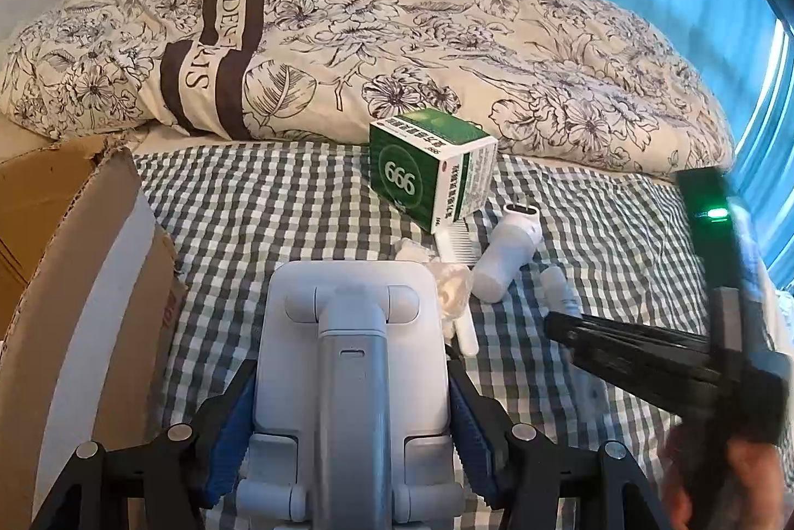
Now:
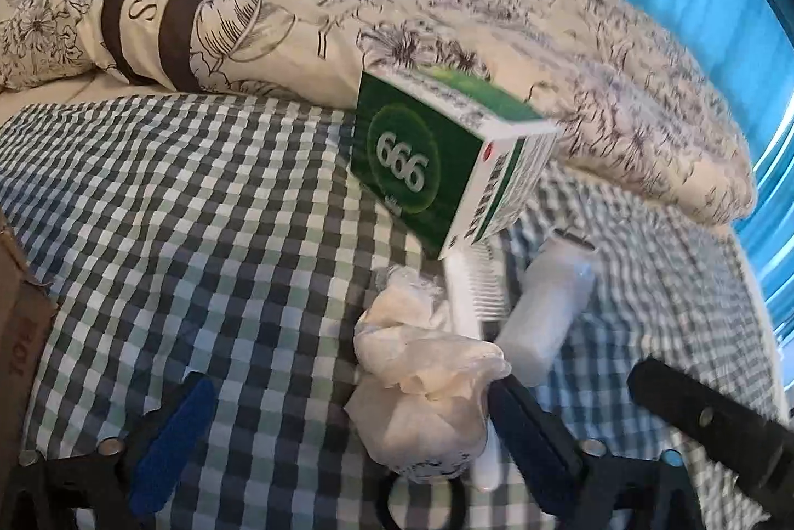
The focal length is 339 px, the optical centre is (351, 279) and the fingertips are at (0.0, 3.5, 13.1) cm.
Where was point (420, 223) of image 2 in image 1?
[417, 214]
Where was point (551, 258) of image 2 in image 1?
[505, 224]
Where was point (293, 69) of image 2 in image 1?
[321, 120]
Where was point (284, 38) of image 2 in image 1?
[312, 98]
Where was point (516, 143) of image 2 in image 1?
[463, 157]
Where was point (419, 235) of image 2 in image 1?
[418, 221]
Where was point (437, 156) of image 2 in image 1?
[418, 172]
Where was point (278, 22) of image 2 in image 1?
[304, 86]
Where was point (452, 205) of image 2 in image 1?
[431, 200]
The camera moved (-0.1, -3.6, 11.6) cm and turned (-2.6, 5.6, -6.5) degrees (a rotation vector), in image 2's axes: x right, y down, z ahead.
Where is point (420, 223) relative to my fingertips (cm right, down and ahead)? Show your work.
Match in image 1: (417, 214)
Lens distortion: small
Corrected for the turn = (417, 214) rotated by (2.6, -5.6, 6.5) degrees = (391, 205)
Disparity in x = 391 - 420 = -29 px
Pixels from centre = 391 - 351 = 40 px
Depth = (focal length · move right - pixels from centre · move ahead) / disparity = (339 · (-0.1) - 40 · 11.6) / (-29) = (-33.9 - 464) / (-29) = -497.9 / (-29) = 17.2 cm
Right of the camera = (x - centre x) · depth / focal length = (420 - 351) · 17.2 / 339 = 3.5 cm
Down from the camera = (y - centre y) · depth / focal length = (223 - 279) · 17.2 / 339 = -2.8 cm
From the fingertips = (right, down, depth) - fingertips = (3.5, -2.8, 17.2) - (0.0, 3.5, 13.1) = (3.5, -6.3, 4.1) cm
Would the fingertips close on that exact spot? no
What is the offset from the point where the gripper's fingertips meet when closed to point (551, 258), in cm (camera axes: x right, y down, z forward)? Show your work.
Match in image 1: (505, 224)
Lens distortion: too large to triangulate
Depth ≈ 16.7 cm
Right of the camera ≈ 11.3 cm
Down from the camera ≈ -1.2 cm
From the fingertips = (right, down, depth) - fingertips = (11.3, -1.2, 16.7) - (0.0, 3.5, 13.1) = (11.3, -4.7, 3.6) cm
Would the fingertips close on that exact spot? no
